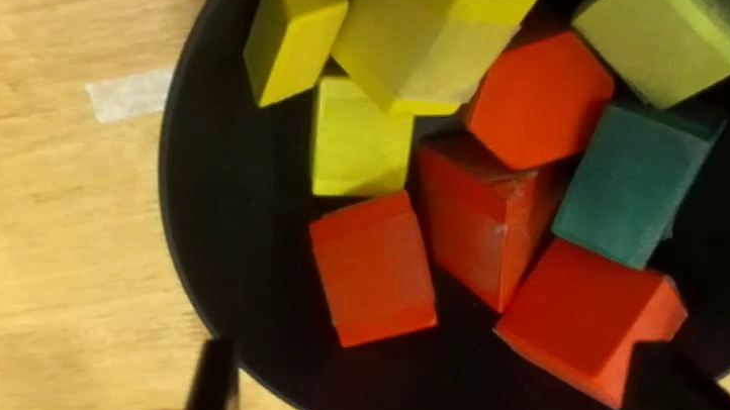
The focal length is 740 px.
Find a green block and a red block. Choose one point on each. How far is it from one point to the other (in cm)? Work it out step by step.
Green block: pixel (635, 187), depth ≈ 20.0 cm
Red block: pixel (586, 314), depth ≈ 21.3 cm
Difference in the image plane ≈ 3.6 cm
Depth difference = 21.3 - 20.0 = 1.3 cm
Distance = sqrt(difference in the image plane^2 + depth difference^2) = sqrt(3.6^2 + 1.3^2) = 3.8 cm
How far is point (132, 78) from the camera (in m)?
0.229
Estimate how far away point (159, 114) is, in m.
0.236
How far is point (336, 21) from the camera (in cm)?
18.5
